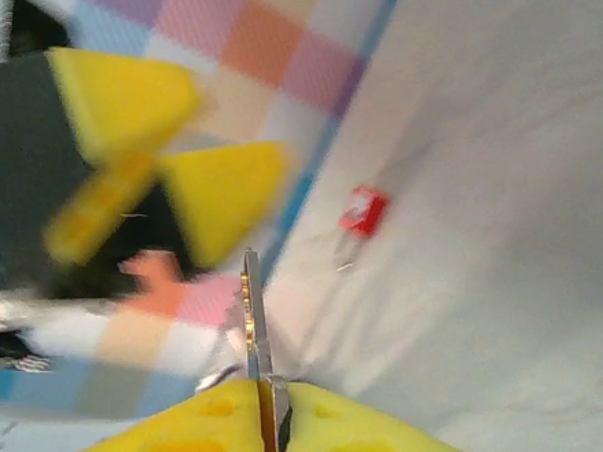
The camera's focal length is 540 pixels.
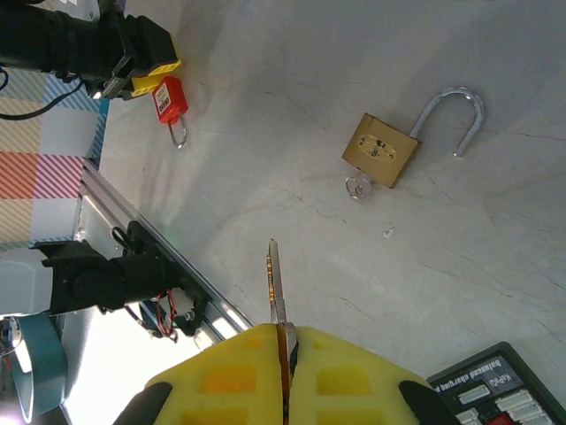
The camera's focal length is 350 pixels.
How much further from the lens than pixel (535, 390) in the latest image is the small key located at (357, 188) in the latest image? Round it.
It's 9 cm farther away.
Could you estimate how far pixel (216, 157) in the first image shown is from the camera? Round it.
About 23 cm from the camera.
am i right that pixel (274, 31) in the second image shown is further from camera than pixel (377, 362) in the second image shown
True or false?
True
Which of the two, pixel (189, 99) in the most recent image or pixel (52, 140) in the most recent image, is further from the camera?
pixel (52, 140) in the most recent image
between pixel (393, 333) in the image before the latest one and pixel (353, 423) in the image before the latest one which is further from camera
My answer is pixel (393, 333) in the image before the latest one.
